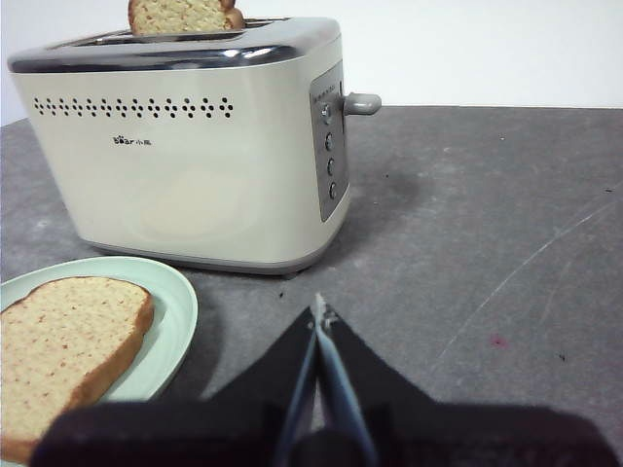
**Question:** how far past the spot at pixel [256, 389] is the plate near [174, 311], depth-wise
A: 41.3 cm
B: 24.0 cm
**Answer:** B: 24.0 cm

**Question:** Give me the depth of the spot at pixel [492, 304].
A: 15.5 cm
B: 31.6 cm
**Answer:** B: 31.6 cm

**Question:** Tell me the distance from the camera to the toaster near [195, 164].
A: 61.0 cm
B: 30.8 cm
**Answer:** B: 30.8 cm

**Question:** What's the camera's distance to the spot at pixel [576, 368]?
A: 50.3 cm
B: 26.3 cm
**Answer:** B: 26.3 cm

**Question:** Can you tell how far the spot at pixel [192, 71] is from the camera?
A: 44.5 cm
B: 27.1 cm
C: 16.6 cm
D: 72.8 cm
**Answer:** B: 27.1 cm

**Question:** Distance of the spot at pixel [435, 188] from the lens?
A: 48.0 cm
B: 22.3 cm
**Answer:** A: 48.0 cm

